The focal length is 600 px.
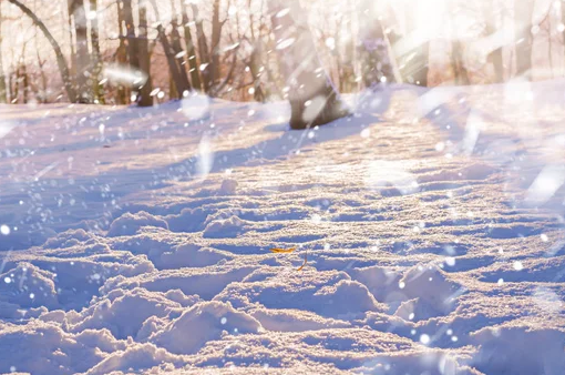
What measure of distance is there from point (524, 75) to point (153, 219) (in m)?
15.5

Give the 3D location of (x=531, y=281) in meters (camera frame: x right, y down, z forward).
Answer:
(0.91, 0.34, 2.20)

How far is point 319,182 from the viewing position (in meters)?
4.34

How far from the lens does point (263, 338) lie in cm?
185

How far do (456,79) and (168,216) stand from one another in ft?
93.1

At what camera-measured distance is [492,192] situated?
3.63 m

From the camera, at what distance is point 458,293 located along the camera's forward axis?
6.95 ft

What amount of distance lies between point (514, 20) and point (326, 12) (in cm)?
1440

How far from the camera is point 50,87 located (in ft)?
124

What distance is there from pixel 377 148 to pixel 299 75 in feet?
7.65

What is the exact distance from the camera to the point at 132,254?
282 cm

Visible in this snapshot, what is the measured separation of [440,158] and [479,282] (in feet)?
9.45

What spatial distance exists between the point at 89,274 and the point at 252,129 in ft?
19.9

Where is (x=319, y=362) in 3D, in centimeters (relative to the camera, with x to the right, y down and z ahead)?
(10, 49, 169)

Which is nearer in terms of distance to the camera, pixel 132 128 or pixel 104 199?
pixel 104 199

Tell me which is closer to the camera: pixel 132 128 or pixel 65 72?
pixel 132 128

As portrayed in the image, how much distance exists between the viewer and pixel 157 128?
928cm

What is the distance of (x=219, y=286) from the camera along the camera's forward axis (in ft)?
7.78

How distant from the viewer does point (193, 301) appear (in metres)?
2.20

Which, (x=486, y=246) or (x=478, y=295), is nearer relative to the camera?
(x=478, y=295)

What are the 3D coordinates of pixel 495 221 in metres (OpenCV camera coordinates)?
(1.07, 0.17, 3.02)

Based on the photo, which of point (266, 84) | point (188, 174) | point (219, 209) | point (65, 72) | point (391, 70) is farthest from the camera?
point (266, 84)

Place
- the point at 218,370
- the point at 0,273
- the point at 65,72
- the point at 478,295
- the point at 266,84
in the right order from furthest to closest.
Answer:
1. the point at 266,84
2. the point at 65,72
3. the point at 0,273
4. the point at 478,295
5. the point at 218,370
